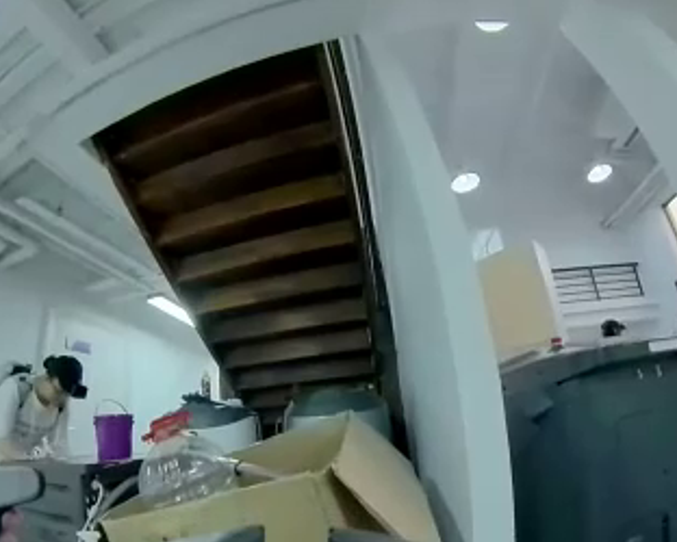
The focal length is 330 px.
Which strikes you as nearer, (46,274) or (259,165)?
(259,165)

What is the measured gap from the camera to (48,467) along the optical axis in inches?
24.74

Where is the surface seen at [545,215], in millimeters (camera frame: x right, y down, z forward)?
(4333, -1347, 6706)

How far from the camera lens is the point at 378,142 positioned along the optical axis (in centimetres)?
151.9

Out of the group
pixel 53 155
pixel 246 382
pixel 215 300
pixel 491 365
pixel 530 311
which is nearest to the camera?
pixel 491 365

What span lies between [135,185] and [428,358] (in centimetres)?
184.3

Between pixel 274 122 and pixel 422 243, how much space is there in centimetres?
116.0

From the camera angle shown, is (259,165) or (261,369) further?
(261,369)

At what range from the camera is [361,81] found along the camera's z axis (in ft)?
5.392

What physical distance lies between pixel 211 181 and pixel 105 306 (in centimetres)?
216.3

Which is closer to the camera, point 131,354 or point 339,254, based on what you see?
point 339,254

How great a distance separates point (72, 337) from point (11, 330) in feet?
1.988

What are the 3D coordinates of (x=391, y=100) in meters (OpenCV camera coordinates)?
(0.176, -0.555, 1.079)

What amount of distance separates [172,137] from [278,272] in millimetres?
1015

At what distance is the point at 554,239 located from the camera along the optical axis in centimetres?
663.1

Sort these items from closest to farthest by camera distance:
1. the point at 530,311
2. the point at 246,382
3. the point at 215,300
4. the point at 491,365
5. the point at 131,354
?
the point at 491,365
the point at 530,311
the point at 215,300
the point at 246,382
the point at 131,354

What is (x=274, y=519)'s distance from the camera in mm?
391

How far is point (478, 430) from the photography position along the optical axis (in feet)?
2.046

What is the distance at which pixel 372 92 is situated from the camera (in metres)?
1.361

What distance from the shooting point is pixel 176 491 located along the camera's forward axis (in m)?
0.595

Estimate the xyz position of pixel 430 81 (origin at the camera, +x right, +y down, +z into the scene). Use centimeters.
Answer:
(127.2, -264.0, 449.5)

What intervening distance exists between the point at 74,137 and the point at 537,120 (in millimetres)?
5970

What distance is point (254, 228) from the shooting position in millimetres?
1966
